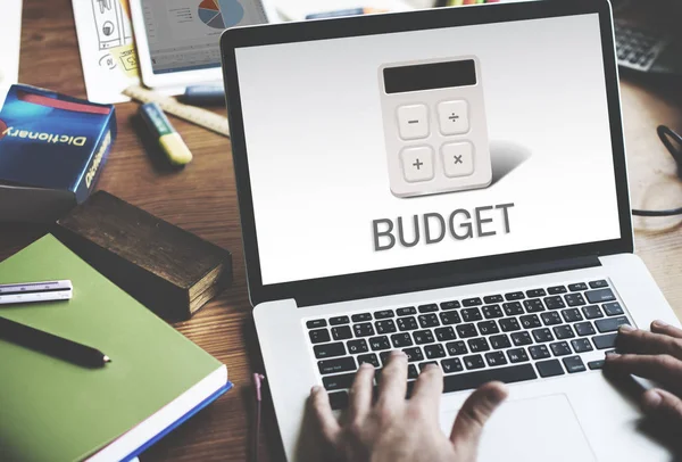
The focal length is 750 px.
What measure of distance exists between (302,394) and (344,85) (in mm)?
328

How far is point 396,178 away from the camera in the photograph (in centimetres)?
81

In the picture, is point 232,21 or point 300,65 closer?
point 300,65

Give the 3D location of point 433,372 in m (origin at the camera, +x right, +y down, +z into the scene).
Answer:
(0.08, 0.13, 0.69)

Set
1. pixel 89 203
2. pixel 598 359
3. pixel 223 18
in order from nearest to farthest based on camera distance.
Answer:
pixel 598 359, pixel 89 203, pixel 223 18

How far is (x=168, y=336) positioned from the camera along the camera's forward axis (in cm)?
71

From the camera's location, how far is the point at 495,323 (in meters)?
0.76

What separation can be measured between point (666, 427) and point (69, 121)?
30.2 inches

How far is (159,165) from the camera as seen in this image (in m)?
1.00

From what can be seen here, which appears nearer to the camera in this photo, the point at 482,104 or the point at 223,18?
the point at 482,104

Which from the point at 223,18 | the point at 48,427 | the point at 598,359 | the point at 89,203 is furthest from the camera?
the point at 223,18

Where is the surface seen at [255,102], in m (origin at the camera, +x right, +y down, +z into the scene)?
(-0.09, -0.13, 0.79)

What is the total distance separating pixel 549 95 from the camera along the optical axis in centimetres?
84

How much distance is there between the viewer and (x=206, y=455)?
68 cm

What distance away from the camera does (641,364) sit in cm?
70

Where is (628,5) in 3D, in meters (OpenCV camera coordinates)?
(0.50, -0.39, 1.31)

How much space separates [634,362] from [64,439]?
0.51m

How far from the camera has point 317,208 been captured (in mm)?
790

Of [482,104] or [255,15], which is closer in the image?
[482,104]

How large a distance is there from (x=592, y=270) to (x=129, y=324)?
1.62 feet

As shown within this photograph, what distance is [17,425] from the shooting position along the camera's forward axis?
0.62 m

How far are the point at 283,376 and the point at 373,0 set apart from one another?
2.58ft

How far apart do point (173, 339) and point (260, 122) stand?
24cm
